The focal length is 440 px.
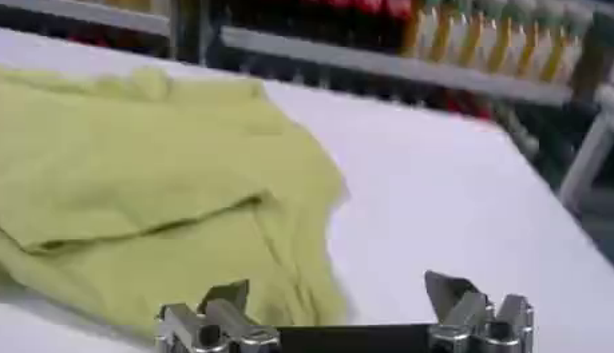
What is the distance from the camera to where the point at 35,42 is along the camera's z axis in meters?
0.57

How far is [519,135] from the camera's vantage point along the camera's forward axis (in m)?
1.20

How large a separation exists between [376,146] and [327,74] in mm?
854

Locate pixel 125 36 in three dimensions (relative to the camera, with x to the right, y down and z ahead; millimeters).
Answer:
(-484, -372, 1222)

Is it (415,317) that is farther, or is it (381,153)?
(381,153)

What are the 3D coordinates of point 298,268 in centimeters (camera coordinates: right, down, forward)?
(-0.5, 5.9, 28.5)

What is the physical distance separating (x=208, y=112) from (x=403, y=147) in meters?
0.21

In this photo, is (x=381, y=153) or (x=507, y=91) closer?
(x=381, y=153)

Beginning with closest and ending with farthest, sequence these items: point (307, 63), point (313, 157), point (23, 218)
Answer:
point (23, 218) → point (313, 157) → point (307, 63)

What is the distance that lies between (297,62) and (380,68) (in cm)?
28.1

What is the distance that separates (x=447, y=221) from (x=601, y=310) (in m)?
0.13

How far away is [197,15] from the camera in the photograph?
963mm

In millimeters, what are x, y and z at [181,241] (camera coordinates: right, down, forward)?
(-81, 42, 290)

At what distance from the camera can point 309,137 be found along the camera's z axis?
0.45 meters

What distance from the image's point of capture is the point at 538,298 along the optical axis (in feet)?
0.98

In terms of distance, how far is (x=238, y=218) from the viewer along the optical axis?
1.055ft

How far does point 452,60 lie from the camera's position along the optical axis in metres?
1.09

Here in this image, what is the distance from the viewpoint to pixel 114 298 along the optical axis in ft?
0.79

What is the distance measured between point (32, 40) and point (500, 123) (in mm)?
1141

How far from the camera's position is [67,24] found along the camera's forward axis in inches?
48.61

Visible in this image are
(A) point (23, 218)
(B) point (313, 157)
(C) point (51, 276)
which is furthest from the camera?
(B) point (313, 157)

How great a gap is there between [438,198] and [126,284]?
27.0 centimetres

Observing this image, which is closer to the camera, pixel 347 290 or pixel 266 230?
pixel 347 290
